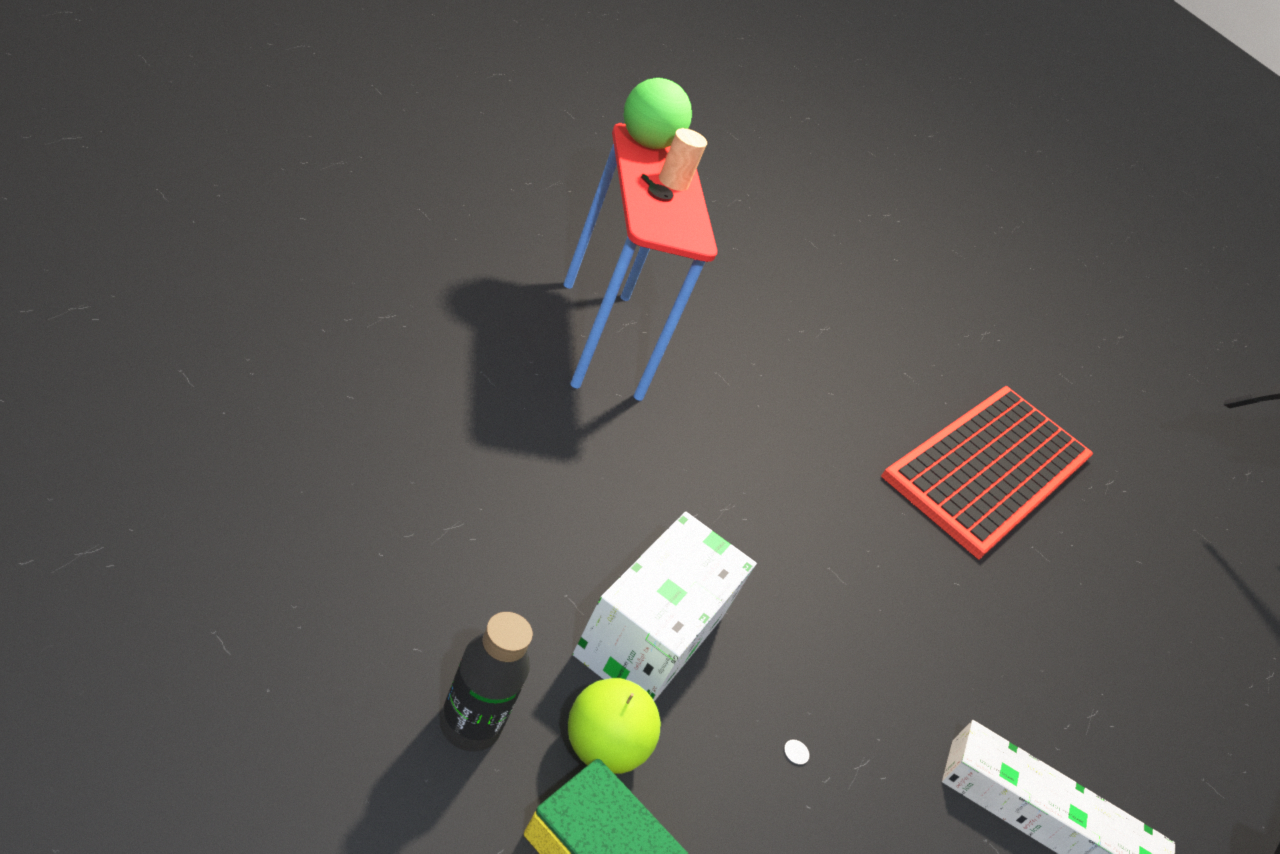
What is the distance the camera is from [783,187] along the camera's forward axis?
5.122 feet

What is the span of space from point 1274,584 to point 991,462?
0.37m

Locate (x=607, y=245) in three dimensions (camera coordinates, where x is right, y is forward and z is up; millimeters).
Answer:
(-39, 1290, 217)

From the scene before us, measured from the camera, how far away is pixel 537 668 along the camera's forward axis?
0.82m

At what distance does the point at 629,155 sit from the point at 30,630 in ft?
2.14

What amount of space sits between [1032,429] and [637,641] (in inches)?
27.12

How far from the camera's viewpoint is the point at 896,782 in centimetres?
85.7

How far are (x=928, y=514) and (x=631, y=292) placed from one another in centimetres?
40.3

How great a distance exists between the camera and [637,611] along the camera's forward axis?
2.607 ft

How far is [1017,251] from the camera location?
5.485ft

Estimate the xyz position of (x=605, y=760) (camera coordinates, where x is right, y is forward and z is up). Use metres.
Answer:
(-0.024, 0.743, -0.230)

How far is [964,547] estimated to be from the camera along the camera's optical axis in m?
1.10

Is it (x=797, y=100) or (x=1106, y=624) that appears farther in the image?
(x=797, y=100)

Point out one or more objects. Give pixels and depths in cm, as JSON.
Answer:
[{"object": "key", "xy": [658, 190], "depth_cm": 101.1}, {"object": "coin", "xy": [796, 752], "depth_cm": 84.3}]

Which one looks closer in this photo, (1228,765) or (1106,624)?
(1228,765)

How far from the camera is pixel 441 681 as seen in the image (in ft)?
2.58

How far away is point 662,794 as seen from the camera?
2.557 feet

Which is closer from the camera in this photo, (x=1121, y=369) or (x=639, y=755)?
(x=639, y=755)
